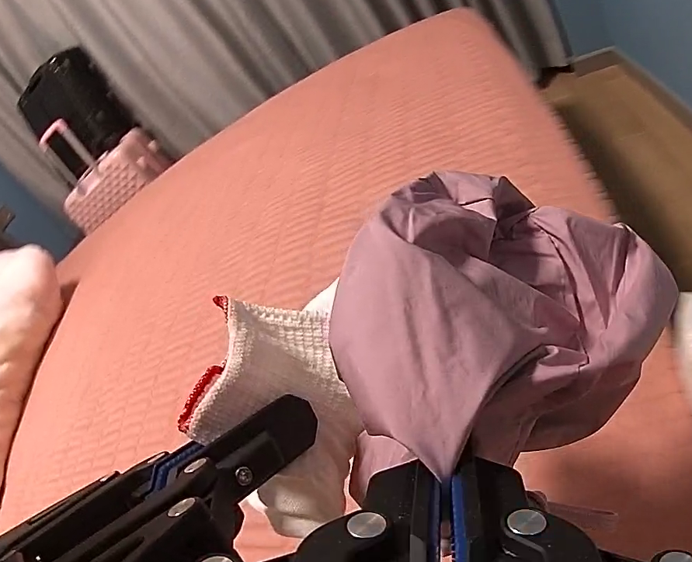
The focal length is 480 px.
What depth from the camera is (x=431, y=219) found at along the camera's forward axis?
12.5 cm

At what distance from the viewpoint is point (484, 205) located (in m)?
0.134

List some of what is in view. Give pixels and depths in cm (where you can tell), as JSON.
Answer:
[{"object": "pink pillow", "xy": [0, 367]}, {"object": "crumpled mauve cloth", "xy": [488, 321], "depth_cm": 10.7}, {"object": "sock", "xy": [279, 359], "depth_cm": 15.9}]

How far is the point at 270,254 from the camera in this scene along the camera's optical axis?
64.9 centimetres

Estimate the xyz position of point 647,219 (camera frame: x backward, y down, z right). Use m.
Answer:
(-0.955, -0.157, 0.690)

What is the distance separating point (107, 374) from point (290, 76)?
1.302 meters

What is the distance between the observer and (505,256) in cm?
13.1

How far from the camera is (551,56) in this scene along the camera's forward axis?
5.088ft

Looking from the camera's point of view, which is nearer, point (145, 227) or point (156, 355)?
point (156, 355)

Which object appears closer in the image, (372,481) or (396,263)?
(372,481)

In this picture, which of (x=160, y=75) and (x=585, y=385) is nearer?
(x=585, y=385)

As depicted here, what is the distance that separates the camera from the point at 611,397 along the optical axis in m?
0.113

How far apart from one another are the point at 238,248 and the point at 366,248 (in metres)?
0.627

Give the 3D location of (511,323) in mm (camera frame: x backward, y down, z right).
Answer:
(-108, 10, 39)

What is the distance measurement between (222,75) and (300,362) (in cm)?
177.2

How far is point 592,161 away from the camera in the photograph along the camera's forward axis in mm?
1194

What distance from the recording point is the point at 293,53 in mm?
1659

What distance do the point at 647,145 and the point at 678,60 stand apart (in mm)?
268
